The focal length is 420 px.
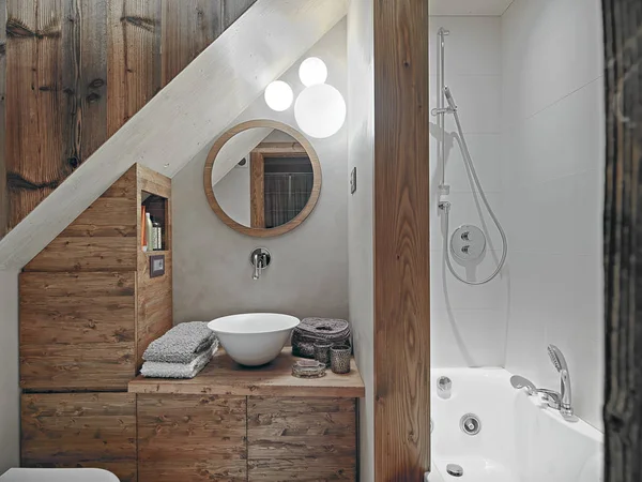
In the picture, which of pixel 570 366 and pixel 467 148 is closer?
pixel 570 366

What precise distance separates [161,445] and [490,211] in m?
1.89

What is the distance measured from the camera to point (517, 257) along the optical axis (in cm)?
212

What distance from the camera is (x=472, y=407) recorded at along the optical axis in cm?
207

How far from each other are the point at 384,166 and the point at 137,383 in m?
1.35

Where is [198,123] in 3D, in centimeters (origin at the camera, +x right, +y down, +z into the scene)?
(-60, -57, 204)

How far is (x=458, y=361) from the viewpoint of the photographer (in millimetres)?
2238

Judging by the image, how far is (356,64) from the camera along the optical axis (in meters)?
1.84

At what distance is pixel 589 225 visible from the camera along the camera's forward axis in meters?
1.55

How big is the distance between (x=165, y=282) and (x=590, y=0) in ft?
7.41

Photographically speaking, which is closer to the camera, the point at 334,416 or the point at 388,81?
the point at 388,81

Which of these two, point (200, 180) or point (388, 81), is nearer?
point (388, 81)

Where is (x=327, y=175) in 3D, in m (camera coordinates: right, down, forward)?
(0.04, -0.38, 2.39)

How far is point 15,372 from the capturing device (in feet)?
5.80

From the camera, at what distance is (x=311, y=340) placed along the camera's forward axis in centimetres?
204

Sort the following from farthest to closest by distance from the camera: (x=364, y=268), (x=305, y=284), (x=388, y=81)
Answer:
(x=305, y=284), (x=364, y=268), (x=388, y=81)

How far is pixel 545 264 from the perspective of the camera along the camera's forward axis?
1854 mm

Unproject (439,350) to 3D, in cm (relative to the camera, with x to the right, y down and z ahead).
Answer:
(63, 58, 222)

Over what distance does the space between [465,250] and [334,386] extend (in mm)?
1023

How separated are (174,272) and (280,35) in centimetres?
138

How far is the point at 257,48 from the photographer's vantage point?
1844 mm

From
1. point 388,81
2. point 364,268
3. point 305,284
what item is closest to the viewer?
point 388,81

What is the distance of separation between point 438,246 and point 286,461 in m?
1.27
